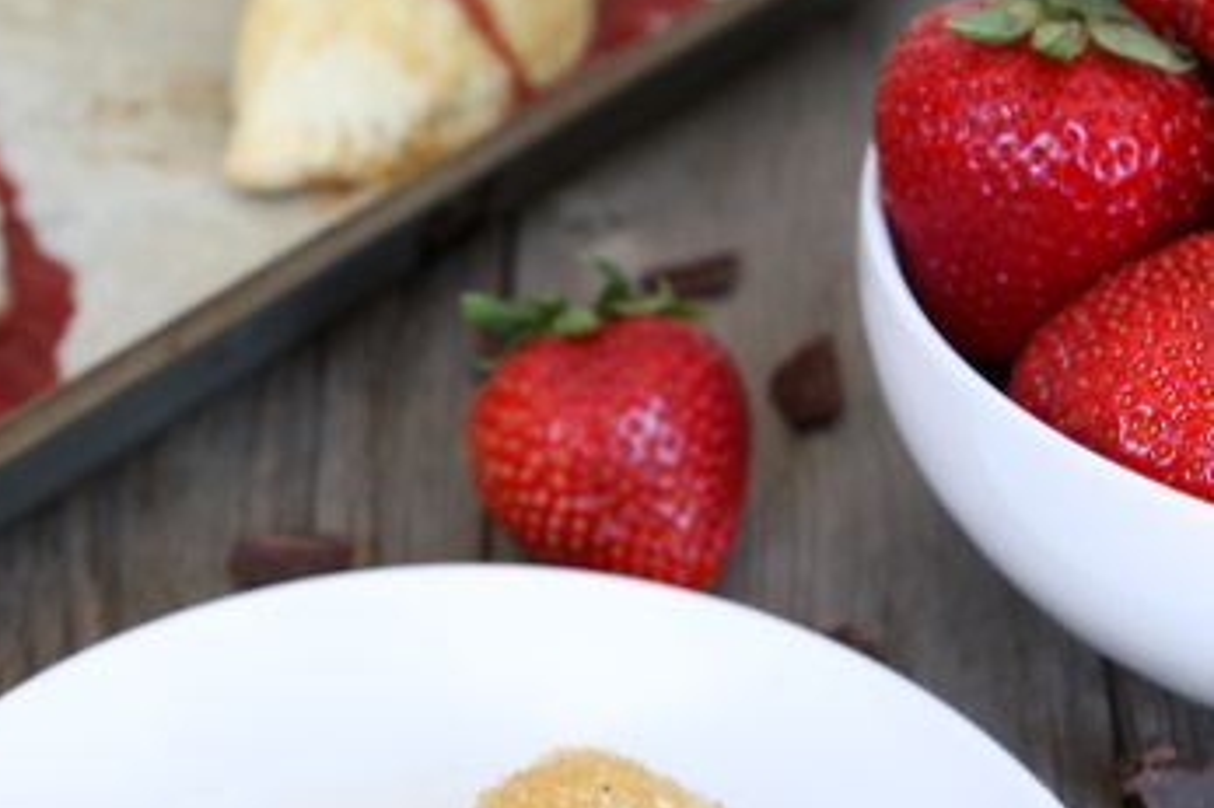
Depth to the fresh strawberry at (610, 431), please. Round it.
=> about 61 centimetres
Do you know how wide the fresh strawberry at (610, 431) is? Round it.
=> about 4 centimetres
